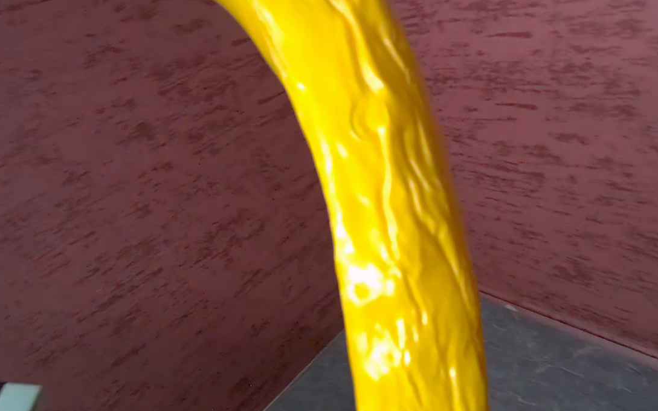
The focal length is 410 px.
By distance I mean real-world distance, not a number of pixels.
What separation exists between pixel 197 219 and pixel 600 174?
0.60m

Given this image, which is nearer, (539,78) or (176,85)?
(539,78)

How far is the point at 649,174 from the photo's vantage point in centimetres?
42.3

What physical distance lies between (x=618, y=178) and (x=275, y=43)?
1.768ft

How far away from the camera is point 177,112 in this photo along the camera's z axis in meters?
0.67

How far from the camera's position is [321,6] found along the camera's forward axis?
7.3 cm

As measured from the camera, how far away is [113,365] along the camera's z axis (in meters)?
0.67

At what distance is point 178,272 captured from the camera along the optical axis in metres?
0.70

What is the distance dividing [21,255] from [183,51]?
0.32 m

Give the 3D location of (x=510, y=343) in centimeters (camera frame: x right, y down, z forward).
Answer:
(32.3, 23.0, 66.0)

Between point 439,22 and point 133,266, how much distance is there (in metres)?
0.55

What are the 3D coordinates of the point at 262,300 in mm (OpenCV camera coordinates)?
(-113, 166, 793)

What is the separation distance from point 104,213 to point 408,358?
641 mm

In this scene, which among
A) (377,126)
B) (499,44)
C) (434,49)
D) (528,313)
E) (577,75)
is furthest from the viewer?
(528,313)

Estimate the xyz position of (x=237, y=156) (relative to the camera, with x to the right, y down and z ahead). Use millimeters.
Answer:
(-138, -73, 727)

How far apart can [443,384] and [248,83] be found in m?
0.70

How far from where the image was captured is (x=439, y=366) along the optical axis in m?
0.07

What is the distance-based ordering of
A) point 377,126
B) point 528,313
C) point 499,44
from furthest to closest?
point 528,313
point 499,44
point 377,126

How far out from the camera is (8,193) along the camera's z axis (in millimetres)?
576

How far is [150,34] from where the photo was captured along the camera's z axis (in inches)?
24.99

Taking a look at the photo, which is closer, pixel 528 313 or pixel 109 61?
pixel 109 61

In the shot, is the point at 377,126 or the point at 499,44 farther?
the point at 499,44

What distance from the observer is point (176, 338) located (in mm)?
714
